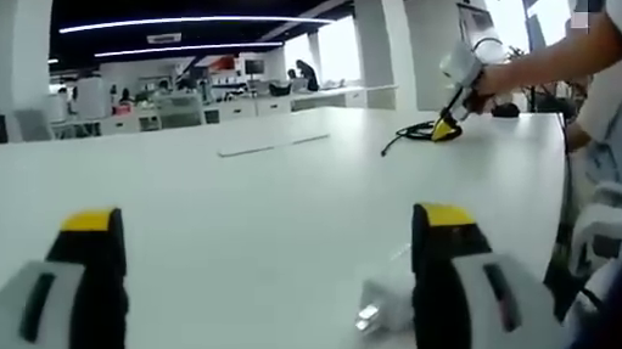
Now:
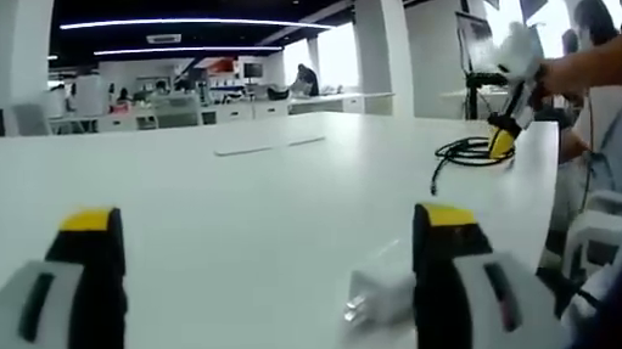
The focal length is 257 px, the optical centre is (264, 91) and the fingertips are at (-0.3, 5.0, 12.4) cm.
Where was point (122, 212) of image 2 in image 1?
[123, 212]
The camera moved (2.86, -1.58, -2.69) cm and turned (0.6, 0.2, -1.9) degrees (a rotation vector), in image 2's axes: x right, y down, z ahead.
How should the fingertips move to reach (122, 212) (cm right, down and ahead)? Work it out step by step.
Same point in image 1: (123, 212)
Lens distortion: too large to triangulate
Depth ≈ 26.3 cm
Right of the camera ≈ -18.0 cm
Down from the camera ≈ 15.4 cm
Offset = (right, down, depth) - fingertips = (-18.0, 15.4, 26.3) - (-0.3, 5.0, 12.4) = (-17.7, 10.4, 13.9) cm
Between the fingers? no
